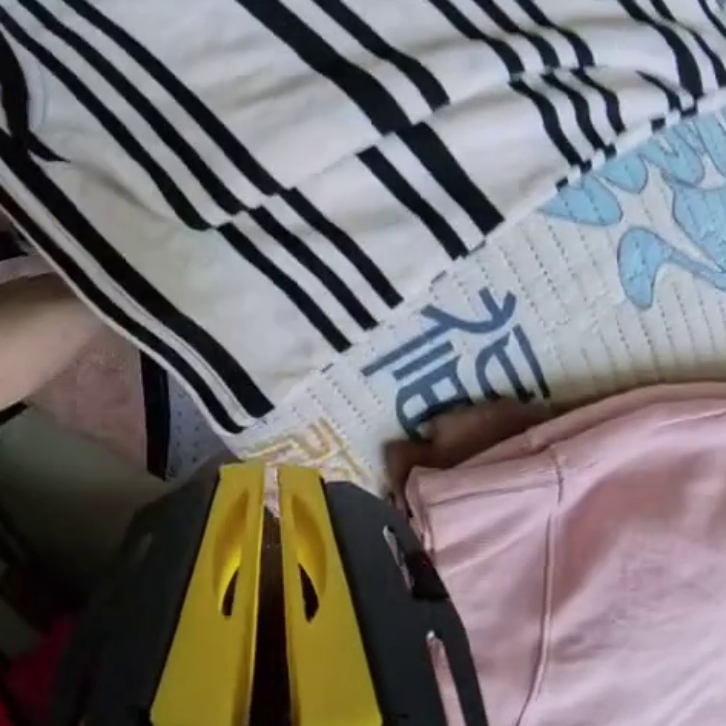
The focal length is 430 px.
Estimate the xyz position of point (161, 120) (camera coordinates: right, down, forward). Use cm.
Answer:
(-11.7, -16.3, 24.6)

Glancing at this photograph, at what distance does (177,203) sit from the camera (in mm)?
266

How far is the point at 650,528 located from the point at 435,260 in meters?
0.262

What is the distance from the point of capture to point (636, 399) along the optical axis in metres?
0.297

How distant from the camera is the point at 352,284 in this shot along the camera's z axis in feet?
0.957

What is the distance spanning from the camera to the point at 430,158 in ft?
0.855

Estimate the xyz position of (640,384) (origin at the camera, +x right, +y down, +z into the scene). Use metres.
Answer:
(0.217, 0.004, 0.312)

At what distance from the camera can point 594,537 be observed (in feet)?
1.007

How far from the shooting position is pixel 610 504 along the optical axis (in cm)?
30.2

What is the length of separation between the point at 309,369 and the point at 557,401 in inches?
7.33

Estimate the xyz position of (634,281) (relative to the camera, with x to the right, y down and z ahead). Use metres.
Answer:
(0.194, -0.068, 0.290)

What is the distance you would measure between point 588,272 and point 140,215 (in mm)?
300

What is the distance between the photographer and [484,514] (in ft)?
0.985

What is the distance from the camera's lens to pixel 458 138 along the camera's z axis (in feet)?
0.841

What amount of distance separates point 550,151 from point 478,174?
51 millimetres

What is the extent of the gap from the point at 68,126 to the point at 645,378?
444 mm

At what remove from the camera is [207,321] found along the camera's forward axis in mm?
294

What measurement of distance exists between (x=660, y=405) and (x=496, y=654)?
262 mm
